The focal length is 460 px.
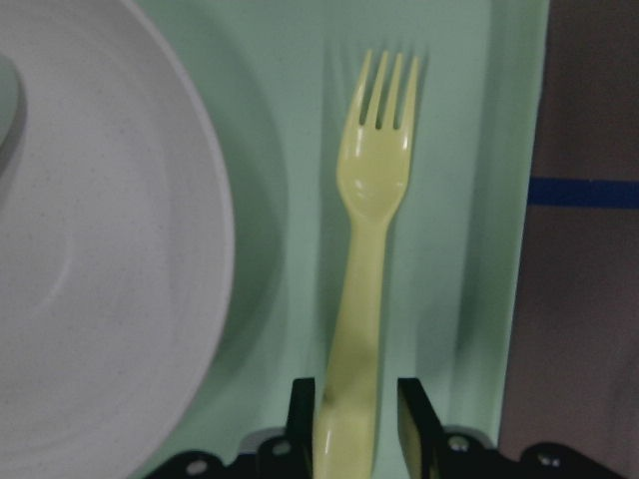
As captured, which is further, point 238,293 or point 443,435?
point 238,293

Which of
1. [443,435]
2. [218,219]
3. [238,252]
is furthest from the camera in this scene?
[238,252]

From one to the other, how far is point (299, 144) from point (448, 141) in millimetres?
54

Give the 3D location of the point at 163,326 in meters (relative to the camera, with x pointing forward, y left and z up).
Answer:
(0.170, 0.058, -0.031)

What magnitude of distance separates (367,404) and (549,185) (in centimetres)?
10.4

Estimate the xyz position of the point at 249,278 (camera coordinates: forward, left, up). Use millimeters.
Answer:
(171, 26, -14)

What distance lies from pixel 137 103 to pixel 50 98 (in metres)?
0.04

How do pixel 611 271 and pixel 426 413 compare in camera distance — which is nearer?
pixel 426 413

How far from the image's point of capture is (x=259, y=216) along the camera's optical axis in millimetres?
170

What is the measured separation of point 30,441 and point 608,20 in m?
0.26

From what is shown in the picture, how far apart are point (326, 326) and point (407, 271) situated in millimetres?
36

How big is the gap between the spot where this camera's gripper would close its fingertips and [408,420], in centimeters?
2.7

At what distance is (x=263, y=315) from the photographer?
6.76 inches

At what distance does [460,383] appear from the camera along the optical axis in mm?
171

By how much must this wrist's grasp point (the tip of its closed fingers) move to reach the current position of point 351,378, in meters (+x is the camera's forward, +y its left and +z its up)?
(0.008, 0.001, 0.008)

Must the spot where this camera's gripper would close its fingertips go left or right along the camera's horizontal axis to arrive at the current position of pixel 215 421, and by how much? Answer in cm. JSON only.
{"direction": "left", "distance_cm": 5.2}

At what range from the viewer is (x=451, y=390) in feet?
0.56

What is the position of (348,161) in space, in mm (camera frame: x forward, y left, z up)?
(165, -10, 29)

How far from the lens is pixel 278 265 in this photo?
0.560 feet

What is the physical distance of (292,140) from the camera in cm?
16.8

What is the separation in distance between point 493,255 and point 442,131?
0.05 metres

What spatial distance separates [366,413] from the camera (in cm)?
16.8

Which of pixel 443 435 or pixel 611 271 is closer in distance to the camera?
pixel 443 435

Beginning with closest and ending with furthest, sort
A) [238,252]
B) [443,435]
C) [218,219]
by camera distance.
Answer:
[443,435], [218,219], [238,252]

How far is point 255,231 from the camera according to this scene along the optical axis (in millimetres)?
170

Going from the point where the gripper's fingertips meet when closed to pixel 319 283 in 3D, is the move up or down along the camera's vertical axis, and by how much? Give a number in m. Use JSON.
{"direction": "up", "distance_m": 0.042}

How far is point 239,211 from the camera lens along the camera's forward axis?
0.17 m
